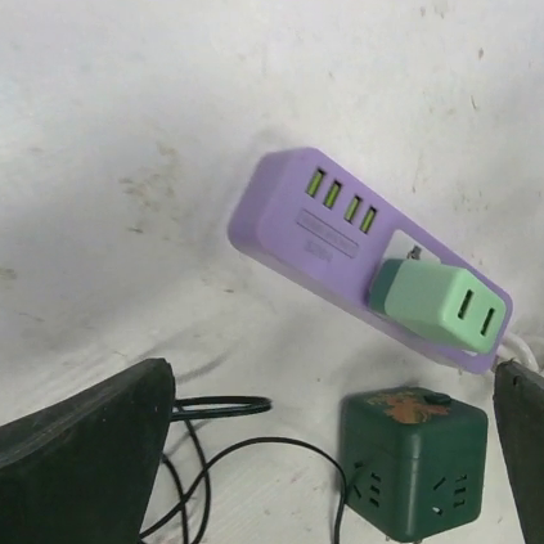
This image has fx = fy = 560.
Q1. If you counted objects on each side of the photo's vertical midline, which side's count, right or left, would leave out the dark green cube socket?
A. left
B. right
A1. A

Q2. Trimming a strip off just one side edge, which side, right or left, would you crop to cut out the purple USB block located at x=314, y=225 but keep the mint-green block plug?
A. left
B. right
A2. A

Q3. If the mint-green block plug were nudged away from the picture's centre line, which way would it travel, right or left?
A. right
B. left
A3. A

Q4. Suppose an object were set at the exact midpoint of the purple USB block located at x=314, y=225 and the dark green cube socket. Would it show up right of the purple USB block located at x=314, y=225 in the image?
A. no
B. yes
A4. B

